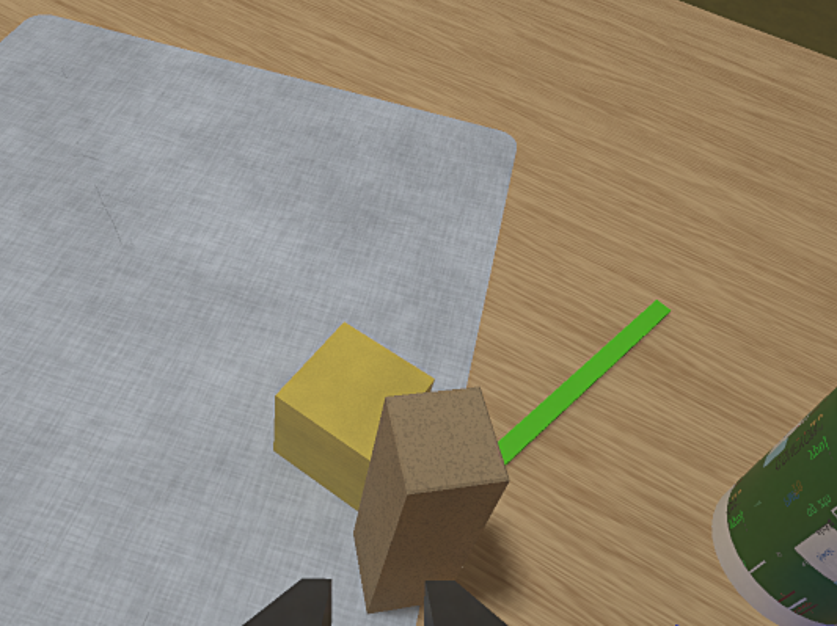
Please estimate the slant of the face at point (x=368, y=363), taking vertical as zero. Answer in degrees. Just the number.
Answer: 90
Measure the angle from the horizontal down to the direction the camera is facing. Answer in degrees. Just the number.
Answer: 51
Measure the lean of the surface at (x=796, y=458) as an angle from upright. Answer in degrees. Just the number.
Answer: 0
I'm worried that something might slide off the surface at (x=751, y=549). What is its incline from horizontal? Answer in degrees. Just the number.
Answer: 90
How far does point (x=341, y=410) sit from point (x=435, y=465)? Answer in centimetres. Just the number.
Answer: 8.7
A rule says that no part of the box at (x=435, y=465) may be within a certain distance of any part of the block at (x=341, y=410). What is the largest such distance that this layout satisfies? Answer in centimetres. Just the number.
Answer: 0.9
